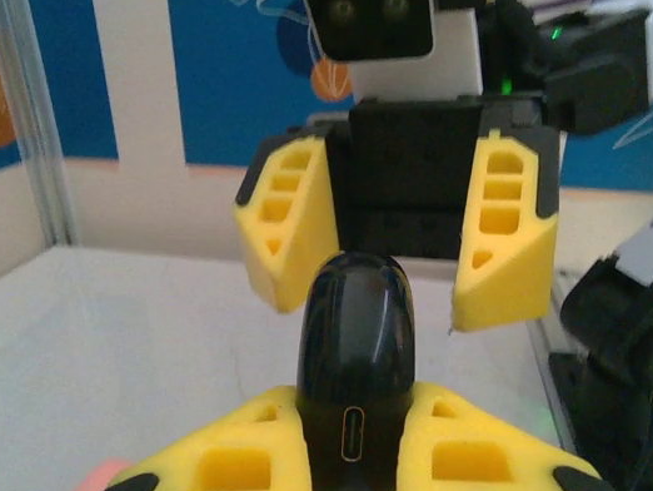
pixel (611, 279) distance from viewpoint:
37.0 centimeters.
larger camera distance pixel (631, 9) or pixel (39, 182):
Pixel (39, 182).
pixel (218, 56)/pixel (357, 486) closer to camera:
Pixel (357, 486).
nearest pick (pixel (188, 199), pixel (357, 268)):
Pixel (357, 268).
